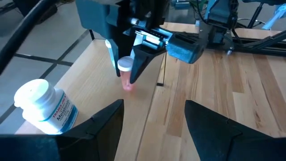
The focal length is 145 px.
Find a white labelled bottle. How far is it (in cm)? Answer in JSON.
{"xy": [42, 107], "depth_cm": 17.2}
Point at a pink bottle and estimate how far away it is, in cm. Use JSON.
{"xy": [127, 80], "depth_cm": 25.0}
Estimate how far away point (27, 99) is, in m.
0.165
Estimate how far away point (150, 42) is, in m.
0.208
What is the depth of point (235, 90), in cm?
43.4
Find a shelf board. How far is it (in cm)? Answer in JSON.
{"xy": [89, 80], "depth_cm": 29.3}
